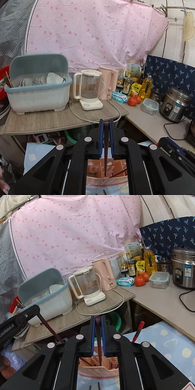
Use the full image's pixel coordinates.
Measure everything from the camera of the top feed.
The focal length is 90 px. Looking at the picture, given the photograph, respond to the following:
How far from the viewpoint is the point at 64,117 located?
479 mm

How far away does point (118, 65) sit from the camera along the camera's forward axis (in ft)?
2.948

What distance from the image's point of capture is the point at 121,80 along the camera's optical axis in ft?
3.138

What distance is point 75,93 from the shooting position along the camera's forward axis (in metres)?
0.581

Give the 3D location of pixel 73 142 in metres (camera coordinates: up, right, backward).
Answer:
(-0.317, -0.181, -0.593)

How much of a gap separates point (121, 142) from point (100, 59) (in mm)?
788

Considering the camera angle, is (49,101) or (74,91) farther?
(74,91)

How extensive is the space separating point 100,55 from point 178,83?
84.5 centimetres

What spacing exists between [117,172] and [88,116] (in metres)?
0.343

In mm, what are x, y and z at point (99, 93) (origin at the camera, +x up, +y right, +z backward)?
(32, 13, -699)

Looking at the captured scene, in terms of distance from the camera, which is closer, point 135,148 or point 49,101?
point 135,148

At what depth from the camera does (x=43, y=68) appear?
1.770ft

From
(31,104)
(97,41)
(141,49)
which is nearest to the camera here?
(31,104)

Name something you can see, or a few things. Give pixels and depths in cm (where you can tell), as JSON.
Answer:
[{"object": "rice cooker", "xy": [174, 103], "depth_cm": 52.3}, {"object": "wooden shelf", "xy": [46, 120], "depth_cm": 42.7}, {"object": "pink slotted utensil holder", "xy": [108, 174]}, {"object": "glass kettle", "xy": [90, 90]}, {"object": "dish rack", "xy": [38, 93], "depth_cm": 38.4}, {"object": "dark chopstick", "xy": [105, 153]}]

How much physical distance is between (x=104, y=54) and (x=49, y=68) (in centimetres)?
47.2

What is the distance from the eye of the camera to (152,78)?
39.15 inches

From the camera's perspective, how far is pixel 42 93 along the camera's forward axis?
1.298 feet

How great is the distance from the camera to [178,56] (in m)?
0.673
